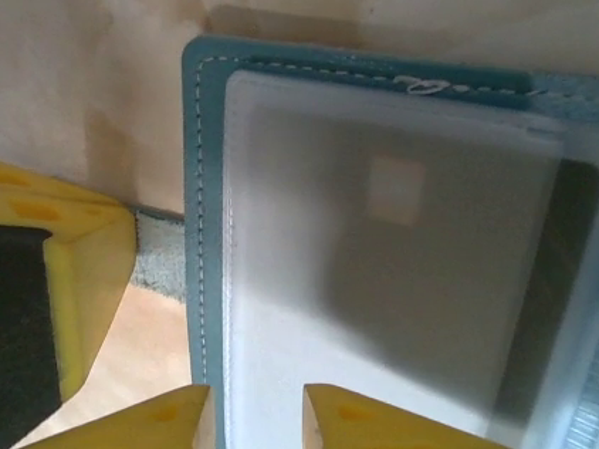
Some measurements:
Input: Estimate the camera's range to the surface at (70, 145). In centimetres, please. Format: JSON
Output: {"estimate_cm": 13}
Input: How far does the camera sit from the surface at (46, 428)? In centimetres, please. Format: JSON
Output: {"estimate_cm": 19}
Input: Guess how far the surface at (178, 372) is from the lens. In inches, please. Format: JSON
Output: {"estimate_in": 6}
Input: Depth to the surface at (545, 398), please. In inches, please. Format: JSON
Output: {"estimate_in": 4}
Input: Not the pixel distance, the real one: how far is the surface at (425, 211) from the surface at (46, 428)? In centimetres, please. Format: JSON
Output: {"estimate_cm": 16}
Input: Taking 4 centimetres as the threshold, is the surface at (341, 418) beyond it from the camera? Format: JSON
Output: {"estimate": true}
